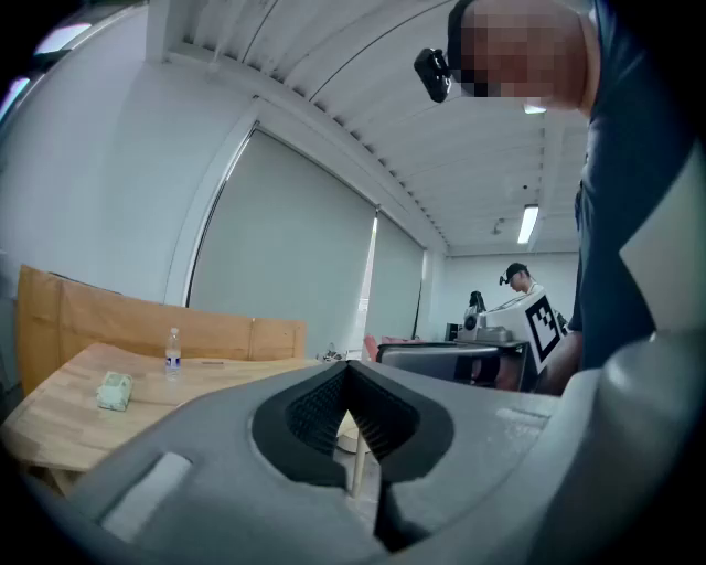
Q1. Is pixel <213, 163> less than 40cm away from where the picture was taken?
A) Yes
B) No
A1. B

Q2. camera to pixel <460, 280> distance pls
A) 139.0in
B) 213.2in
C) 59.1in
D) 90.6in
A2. A

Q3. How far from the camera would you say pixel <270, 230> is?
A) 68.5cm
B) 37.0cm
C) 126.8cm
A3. C

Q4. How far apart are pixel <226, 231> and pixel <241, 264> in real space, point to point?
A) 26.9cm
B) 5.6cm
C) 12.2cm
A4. A

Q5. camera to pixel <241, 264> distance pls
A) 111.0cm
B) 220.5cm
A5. A

